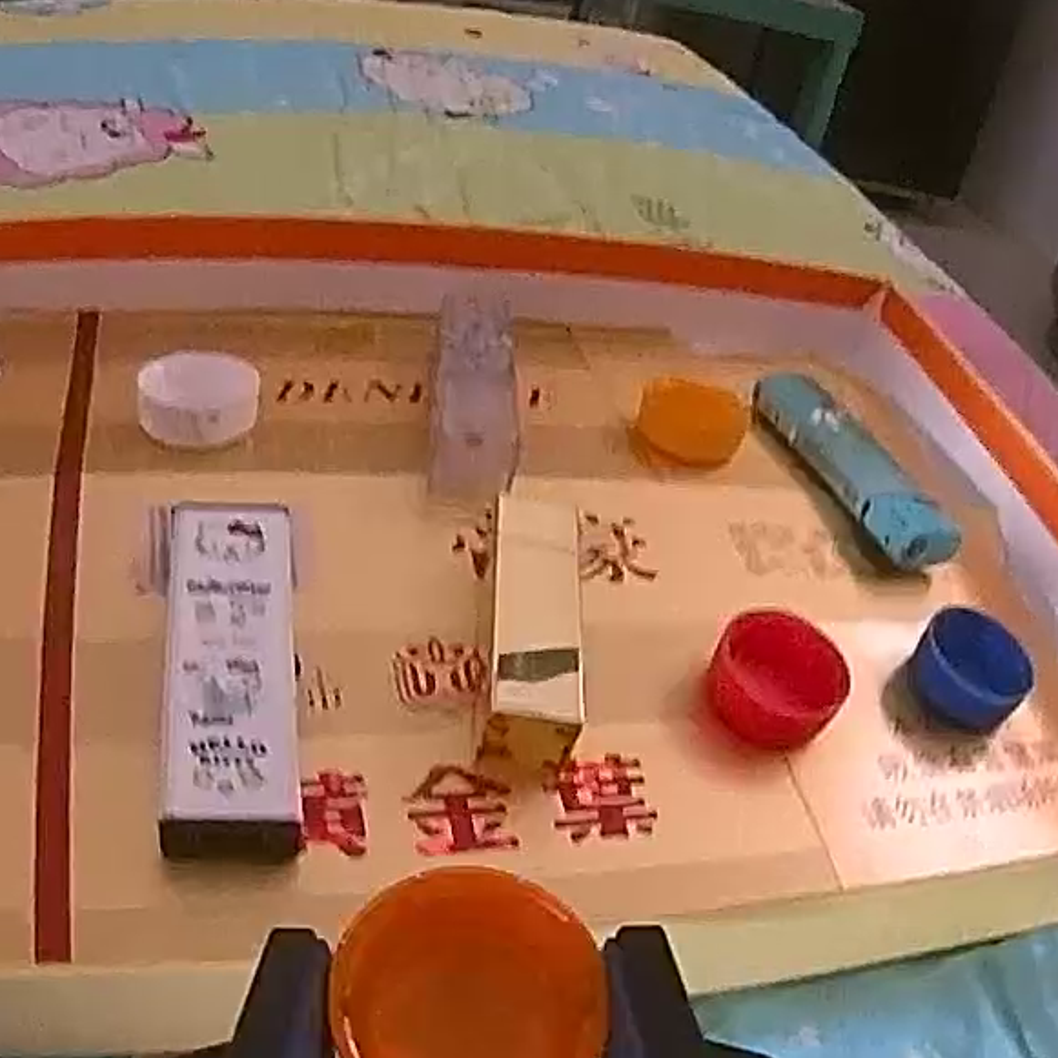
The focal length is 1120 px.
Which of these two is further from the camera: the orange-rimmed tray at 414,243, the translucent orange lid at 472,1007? The orange-rimmed tray is farther.
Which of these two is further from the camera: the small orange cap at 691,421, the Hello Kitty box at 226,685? The small orange cap is farther.
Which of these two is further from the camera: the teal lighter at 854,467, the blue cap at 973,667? The teal lighter is farther.
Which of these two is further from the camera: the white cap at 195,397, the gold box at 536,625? The white cap is farther.
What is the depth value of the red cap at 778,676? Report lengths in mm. Estimated at 243 mm.
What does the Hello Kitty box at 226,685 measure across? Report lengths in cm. Looks like 2.5 cm.
